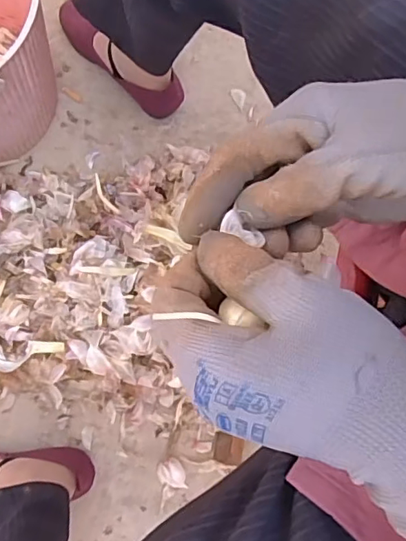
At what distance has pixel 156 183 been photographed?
724mm

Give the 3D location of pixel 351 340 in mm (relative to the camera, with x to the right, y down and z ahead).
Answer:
(52, 24, 199)

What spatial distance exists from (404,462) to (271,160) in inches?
5.37

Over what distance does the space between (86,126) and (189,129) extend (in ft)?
0.512

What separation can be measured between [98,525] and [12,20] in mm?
719

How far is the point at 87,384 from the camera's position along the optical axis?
2.134 feet

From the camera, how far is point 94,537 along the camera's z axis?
0.676 m

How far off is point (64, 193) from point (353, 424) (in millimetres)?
586

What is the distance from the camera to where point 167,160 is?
0.745m

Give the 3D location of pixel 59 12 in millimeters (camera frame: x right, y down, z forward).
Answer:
(-220, -395, 742)

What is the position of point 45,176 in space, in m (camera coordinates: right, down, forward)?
(-0.232, -0.138, 0.717)

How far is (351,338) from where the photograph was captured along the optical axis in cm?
20.0

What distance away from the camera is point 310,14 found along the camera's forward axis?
0.336 meters

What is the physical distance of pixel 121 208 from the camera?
0.704m

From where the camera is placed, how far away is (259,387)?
0.197 m

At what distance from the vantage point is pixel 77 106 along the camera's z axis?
2.469 feet

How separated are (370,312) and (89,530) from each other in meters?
0.609

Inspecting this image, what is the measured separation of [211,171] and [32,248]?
48.7 centimetres
